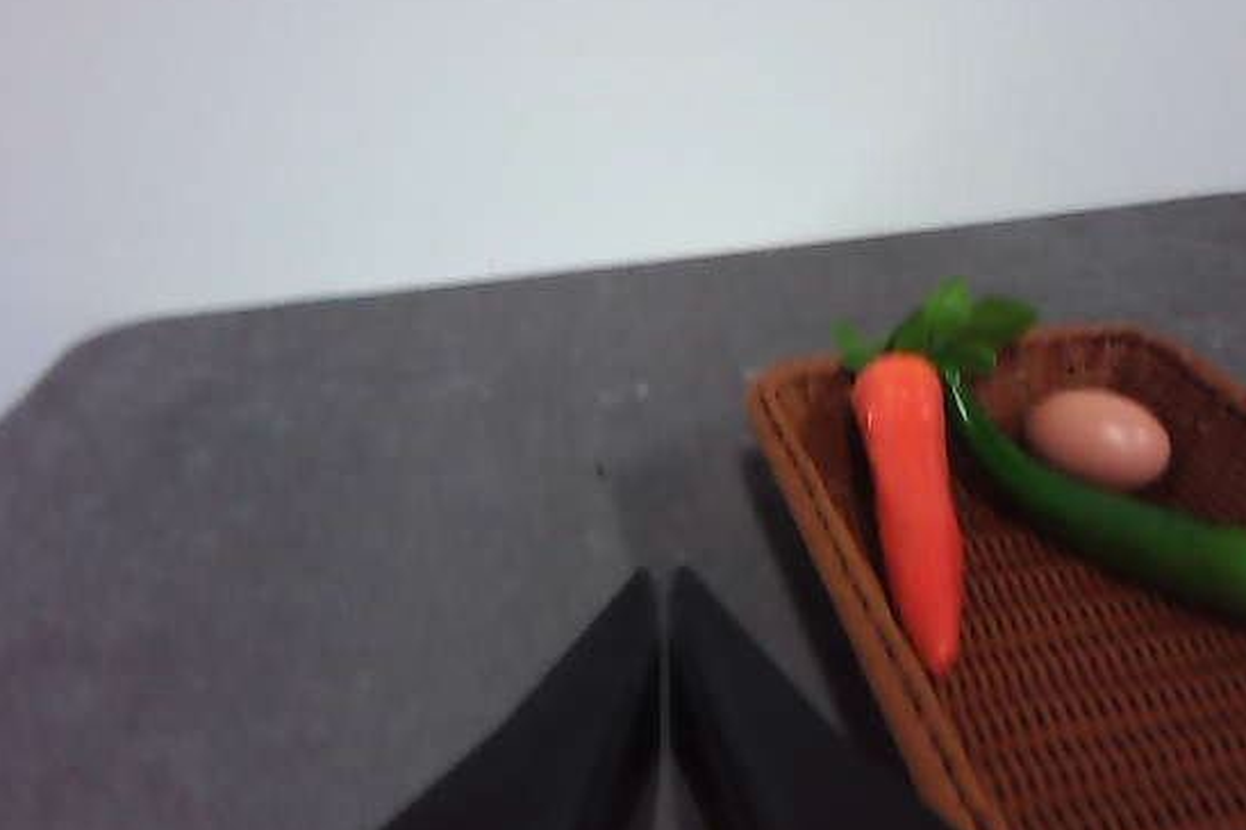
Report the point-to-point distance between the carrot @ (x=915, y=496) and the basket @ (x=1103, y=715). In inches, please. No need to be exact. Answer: That's roughly 4 in.
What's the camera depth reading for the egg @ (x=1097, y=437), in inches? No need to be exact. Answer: The depth is 17 in.
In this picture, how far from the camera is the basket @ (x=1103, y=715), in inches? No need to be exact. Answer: Depth: 13 in.
